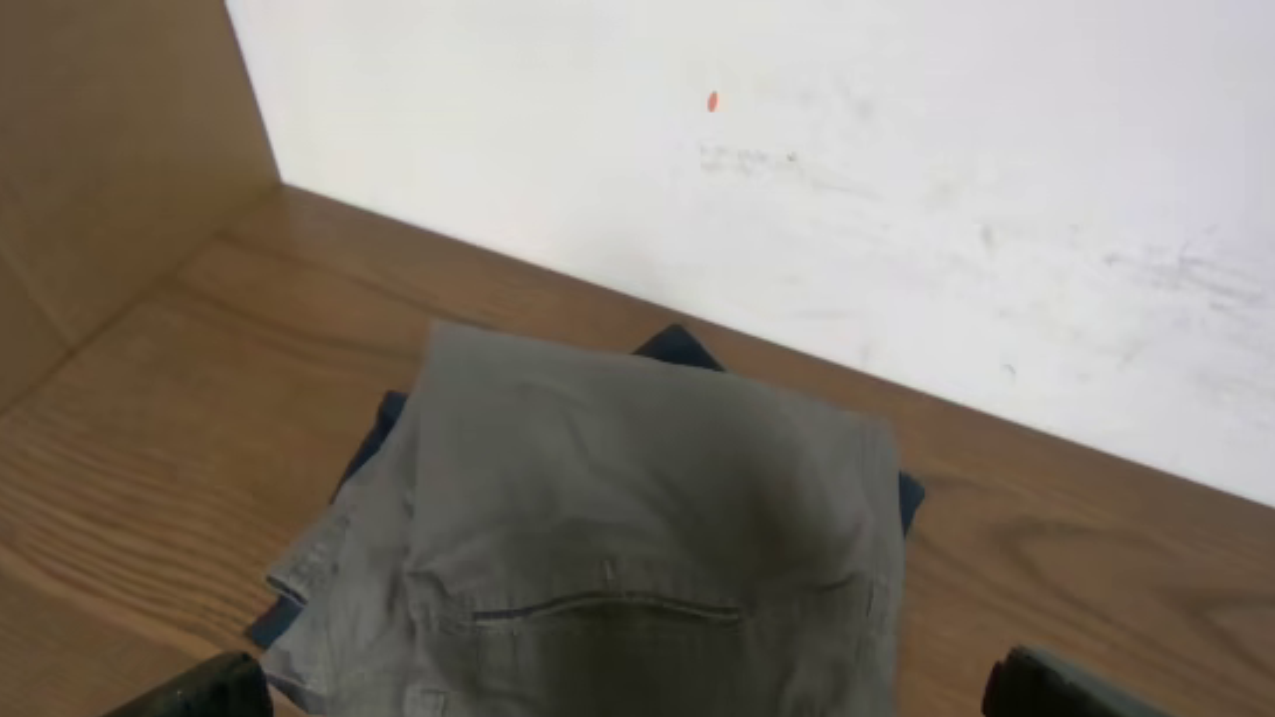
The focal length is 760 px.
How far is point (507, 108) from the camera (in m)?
0.503
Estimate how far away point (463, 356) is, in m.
0.418
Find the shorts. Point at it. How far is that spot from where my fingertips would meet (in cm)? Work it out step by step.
Where the fingertips would meet: at (624, 690), depth ≈ 9.5 cm
Shorts: at (626, 561), depth ≈ 36.3 cm
Forward = object depth − fingertip depth = 36.3 − 9.5 = 26.8 cm
Right of the fingertips ≈ -0.1 cm
Down from the fingertips ≈ 3.3 cm
Distance = √(forward² + right² + down²) = √(26.8² + (-0.1)² + 3.3²) = 27.0 cm
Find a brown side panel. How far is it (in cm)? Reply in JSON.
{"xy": [19, 211], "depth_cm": 43.5}
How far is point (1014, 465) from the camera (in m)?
0.509
